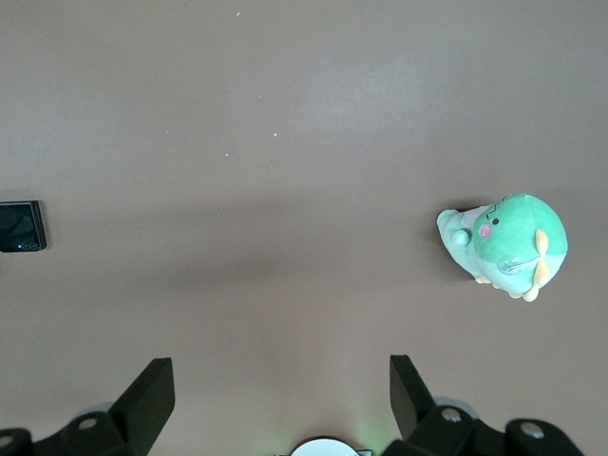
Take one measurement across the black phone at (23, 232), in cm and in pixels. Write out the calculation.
Real size ≈ 8.4 cm
Endpoints: (23, 201), (23, 251)
Size in pixels = 251 − 201 = 50 px
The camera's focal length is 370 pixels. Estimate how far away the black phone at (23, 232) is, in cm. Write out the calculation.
Depth = focal length × real size / size in pixels = 370 × 8.4 / 50 = 62.2 cm
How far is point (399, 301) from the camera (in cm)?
63.0
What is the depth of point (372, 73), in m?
0.543
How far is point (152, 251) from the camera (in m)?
0.618
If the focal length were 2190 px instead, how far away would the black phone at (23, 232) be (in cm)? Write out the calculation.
Depth = focal length × real size / size in pixels = 2190 × 8.4 / 50 = 367.9 cm
